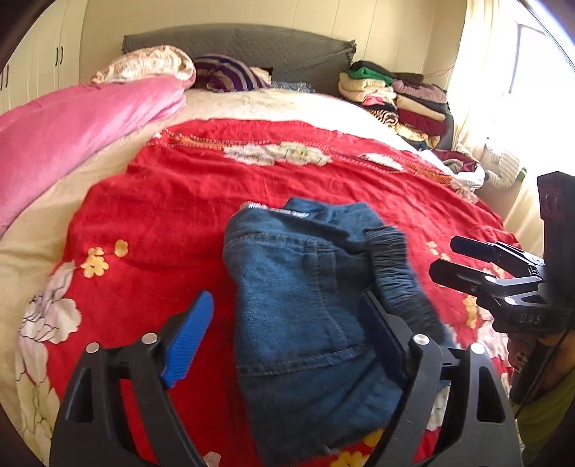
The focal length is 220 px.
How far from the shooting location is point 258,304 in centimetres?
12.4

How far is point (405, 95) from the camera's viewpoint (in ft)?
4.260

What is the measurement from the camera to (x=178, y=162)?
30.3 centimetres

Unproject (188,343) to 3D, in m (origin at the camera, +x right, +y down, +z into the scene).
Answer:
(-0.041, 0.045, 0.078)

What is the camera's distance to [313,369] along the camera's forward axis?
98 mm

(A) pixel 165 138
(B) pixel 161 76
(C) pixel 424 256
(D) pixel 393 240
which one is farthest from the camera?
(B) pixel 161 76

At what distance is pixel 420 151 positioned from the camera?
140.6 centimetres

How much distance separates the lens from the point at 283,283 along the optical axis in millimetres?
143

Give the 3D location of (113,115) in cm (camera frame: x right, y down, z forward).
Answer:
(-44.1, -31.0, 37.0)

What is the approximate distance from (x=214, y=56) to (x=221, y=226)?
1553 mm

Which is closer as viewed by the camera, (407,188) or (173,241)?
(173,241)

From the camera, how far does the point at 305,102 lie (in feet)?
3.306

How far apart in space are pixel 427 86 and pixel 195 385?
2212 millimetres

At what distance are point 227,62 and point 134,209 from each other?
1436mm

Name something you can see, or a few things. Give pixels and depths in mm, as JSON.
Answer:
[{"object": "folded jeans", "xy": [306, 309], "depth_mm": 134}, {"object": "red blanket", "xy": [173, 201], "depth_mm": 224}]

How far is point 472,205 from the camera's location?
1.232ft

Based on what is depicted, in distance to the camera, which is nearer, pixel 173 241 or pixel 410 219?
pixel 173 241

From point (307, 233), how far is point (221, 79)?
136.5cm
